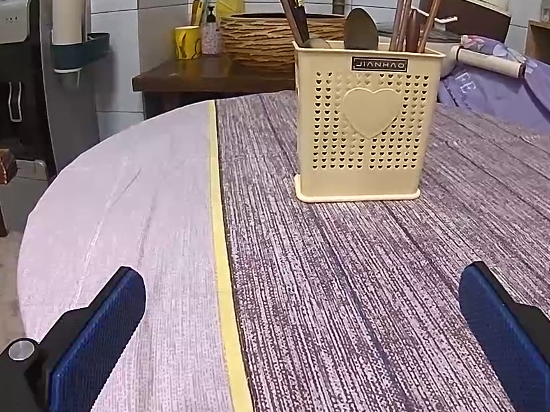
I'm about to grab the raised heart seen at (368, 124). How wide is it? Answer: approximately 5.8 centimetres
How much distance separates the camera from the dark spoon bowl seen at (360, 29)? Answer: approximately 38.7 centimetres
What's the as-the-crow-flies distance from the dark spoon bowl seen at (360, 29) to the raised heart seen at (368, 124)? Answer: approximately 10.3 centimetres
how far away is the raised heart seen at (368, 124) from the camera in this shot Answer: approximately 36.7 centimetres
